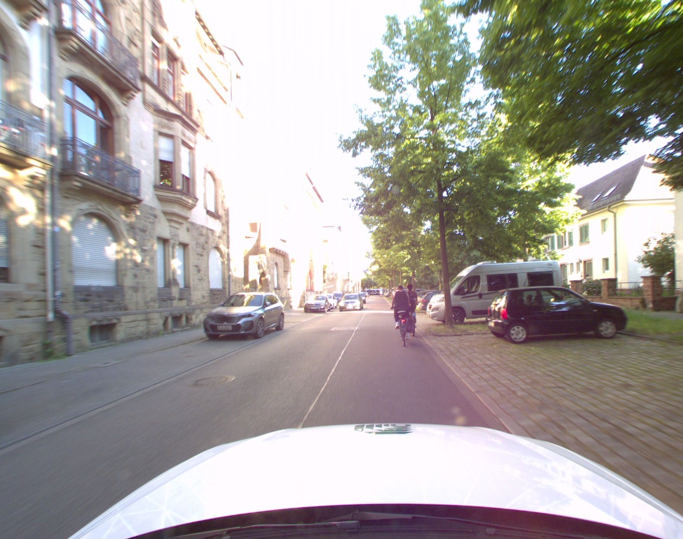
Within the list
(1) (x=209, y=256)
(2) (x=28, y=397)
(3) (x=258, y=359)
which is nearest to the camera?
(2) (x=28, y=397)

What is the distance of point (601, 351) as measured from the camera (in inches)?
264

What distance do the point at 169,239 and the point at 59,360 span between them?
649cm

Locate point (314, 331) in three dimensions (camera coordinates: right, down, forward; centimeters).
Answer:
(-98, 236, 1353)

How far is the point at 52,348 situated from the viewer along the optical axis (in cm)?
911

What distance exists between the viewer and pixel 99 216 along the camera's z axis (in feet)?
37.7

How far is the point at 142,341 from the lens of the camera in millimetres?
11987

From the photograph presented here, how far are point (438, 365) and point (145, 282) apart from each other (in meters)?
10.8

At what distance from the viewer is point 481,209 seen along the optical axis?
11583 millimetres

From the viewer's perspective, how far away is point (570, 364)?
5865 millimetres

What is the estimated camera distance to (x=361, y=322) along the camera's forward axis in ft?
56.2

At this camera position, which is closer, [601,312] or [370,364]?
[370,364]

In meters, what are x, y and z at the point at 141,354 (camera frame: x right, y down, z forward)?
(-5.07, 2.19, 9.50)

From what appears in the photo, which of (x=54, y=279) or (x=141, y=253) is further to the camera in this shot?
(x=141, y=253)

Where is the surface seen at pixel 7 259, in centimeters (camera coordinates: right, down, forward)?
(-742, -19, 877)

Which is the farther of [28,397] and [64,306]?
[64,306]

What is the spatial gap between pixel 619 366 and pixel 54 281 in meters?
12.5

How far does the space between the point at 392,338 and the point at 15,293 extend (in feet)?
30.3

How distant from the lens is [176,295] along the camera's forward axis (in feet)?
48.8

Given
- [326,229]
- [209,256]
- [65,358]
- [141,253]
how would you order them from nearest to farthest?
[65,358]
[141,253]
[209,256]
[326,229]

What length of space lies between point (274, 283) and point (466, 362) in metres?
22.4

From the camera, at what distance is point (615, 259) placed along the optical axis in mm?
21787

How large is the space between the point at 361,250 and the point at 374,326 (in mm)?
35015
